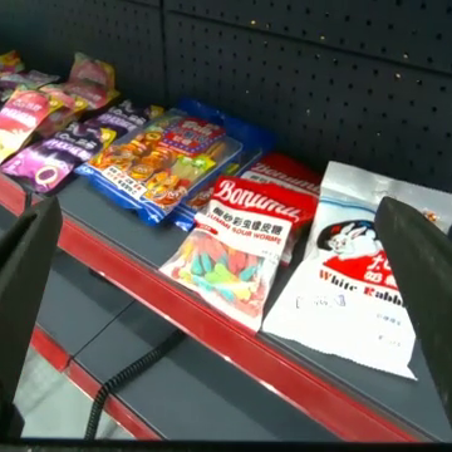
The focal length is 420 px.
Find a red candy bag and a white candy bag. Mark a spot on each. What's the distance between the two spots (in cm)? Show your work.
Red candy bag: pixel (224, 264), depth ~ 45.2 cm
White candy bag: pixel (338, 312), depth ~ 40.2 cm
Gap across the image ~ 11.4 cm
Depth gap = 45.2 - 40.2 = 5.0 cm
Distance = sqrt(gap across the image**2 + depth gap**2) = sqrt(11.4**2 + 5.0**2) = 12.4 cm
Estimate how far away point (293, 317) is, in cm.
41.0
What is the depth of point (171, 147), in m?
0.585
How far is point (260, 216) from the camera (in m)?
0.467
